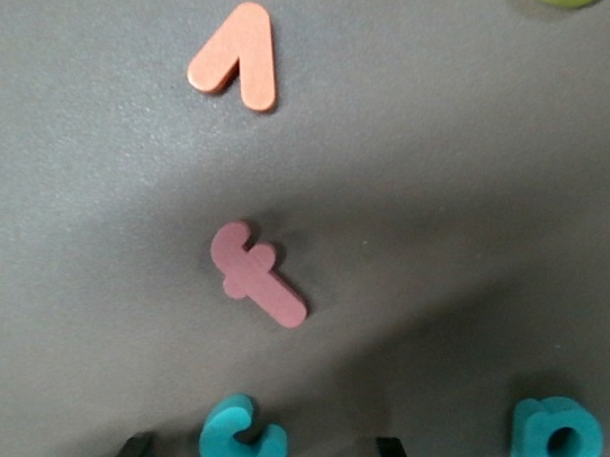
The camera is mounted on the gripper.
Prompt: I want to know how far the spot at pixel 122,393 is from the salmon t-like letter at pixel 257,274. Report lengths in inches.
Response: 2.2 inches.

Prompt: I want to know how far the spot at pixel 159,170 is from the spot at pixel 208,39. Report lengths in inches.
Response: 1.4 inches.

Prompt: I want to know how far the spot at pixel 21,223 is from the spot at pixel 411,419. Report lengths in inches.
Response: 4.9 inches.

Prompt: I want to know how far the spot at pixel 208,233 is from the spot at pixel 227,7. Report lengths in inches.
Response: 2.3 inches.

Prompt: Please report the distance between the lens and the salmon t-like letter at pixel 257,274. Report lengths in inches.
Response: 5.3 inches.

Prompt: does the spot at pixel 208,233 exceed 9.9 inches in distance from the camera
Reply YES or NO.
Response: NO.

